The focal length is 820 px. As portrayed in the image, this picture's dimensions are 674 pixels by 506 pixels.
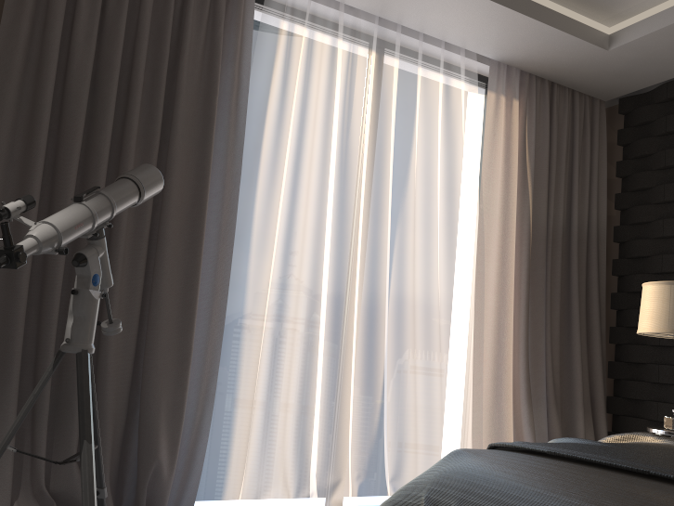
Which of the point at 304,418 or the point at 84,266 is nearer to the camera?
the point at 84,266

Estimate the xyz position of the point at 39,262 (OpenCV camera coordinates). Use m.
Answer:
(-1.14, 0.03, 3.20)

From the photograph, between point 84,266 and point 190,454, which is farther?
point 190,454

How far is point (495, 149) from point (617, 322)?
1277 mm

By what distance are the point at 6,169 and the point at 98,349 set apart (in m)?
0.76

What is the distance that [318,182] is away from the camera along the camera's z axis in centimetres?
389

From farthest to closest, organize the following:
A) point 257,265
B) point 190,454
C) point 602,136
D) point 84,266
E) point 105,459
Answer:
point 602,136, point 257,265, point 190,454, point 105,459, point 84,266

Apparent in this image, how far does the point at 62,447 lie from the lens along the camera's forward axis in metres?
3.09

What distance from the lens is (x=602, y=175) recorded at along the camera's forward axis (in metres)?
4.94

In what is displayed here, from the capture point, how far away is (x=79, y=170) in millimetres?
3290

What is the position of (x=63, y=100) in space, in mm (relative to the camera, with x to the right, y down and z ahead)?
(-1070, -599, 3241)

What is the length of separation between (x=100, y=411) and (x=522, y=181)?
2589 mm

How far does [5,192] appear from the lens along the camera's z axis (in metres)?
3.13

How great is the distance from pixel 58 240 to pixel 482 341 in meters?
2.56

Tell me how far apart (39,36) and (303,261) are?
1470 mm

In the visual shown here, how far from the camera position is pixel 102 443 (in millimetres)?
3108

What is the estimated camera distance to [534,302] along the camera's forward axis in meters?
4.54

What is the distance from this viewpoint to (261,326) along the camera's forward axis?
3.66 meters

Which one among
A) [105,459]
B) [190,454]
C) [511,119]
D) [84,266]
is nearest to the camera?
[84,266]

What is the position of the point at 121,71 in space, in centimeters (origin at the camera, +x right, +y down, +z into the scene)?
(-89, -76, 341)

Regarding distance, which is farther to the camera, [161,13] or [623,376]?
[623,376]

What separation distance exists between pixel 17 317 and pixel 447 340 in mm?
2171

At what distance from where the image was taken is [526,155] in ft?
15.0
